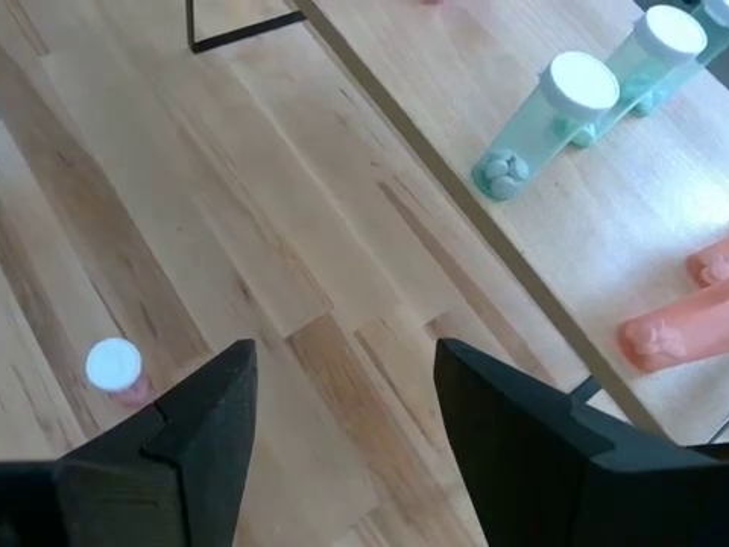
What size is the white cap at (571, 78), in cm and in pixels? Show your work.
True size ≈ 2.5 cm
Edges: (553, 60), (603, 110)
Size in the image = √((603 − 553)² + (110 − 60)²) = 71 px
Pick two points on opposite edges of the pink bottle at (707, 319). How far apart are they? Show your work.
True size ≈ 2.3 cm
Edges: (698, 290), (719, 353)
Size in the image = √((719 − 698)² + (353 − 290)²) = 66 px
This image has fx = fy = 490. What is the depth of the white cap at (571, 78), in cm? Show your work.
Depth = focal length × true size / size in the image = 490 × 2.5 / 71 = 17.3 cm
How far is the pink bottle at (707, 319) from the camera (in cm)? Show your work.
Depth = focal length × true size / size in the image = 490 × 2.3 / 66 = 17.1 cm
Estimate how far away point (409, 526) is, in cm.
30.1
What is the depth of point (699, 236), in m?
0.232
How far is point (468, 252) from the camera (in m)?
0.387
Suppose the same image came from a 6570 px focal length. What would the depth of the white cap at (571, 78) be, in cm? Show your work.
Depth = focal length × true size / size in the image = 6570 × 2.5 / 71 = 231.3 cm
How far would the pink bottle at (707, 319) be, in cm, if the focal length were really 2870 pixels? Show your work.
Depth = focal length × true size / size in the image = 2870 × 2.3 / 66 = 100.0 cm
